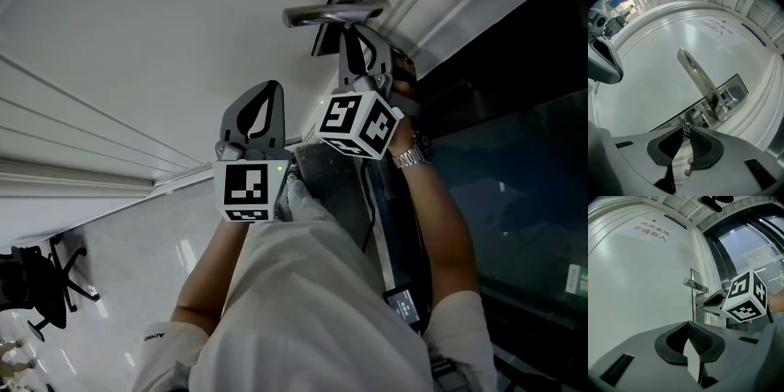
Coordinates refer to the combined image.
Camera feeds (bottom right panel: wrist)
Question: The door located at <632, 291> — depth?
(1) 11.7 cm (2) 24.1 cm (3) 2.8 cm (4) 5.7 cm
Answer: 1

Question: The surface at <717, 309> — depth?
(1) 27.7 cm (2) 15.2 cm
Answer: 2

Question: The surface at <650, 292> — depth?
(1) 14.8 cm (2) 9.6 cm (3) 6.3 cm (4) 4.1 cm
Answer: 1

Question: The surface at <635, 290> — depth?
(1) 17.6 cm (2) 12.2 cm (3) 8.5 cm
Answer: 2

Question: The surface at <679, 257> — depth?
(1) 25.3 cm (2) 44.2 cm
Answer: 1

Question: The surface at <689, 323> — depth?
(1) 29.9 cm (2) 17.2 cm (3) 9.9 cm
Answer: 3

